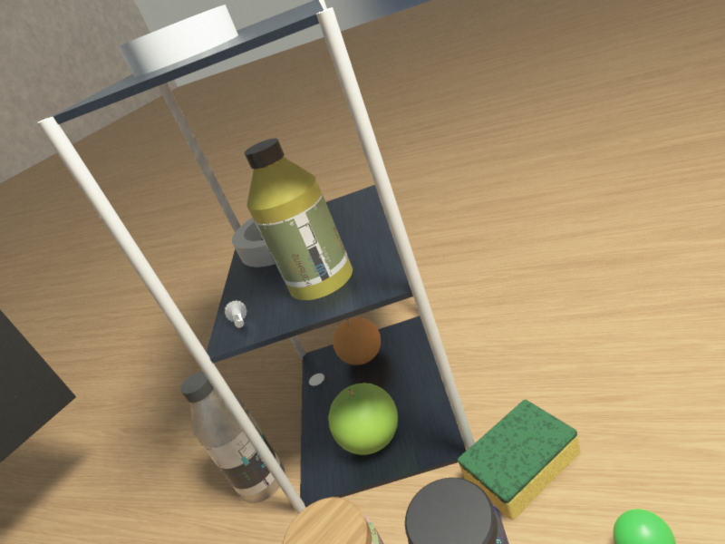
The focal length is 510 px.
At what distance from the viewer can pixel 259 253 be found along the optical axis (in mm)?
537

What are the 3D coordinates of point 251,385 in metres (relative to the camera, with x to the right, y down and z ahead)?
(-0.163, 0.167, 0.745)

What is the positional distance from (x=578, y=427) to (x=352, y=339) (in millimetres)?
284

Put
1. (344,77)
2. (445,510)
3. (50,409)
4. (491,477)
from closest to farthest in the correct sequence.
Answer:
(344,77)
(445,510)
(491,477)
(50,409)

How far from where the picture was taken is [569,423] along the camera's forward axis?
0.52m

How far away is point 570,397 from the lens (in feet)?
1.80

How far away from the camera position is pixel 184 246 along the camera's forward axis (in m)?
1.32

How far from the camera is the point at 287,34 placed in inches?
12.37

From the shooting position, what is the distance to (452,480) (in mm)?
380

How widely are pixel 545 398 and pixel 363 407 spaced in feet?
0.66

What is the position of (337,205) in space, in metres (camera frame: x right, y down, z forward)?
(-0.030, -0.081, 0.621)

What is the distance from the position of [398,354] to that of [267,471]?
227 millimetres

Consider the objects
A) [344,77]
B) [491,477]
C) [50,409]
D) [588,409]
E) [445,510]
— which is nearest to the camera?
[344,77]

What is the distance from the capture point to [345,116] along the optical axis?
74.93 inches

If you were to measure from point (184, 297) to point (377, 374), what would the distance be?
0.56 metres

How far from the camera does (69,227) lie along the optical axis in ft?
6.19

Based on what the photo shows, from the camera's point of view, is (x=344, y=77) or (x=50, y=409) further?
(x=50, y=409)

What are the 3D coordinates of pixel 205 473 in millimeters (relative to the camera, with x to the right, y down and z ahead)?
(-195, 250, 630)

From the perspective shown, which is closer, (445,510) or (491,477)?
(445,510)

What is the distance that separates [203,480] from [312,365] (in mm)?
202

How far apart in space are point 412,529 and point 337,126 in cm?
162.8

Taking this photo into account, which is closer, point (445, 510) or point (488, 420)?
point (445, 510)

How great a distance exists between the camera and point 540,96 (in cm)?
137.6
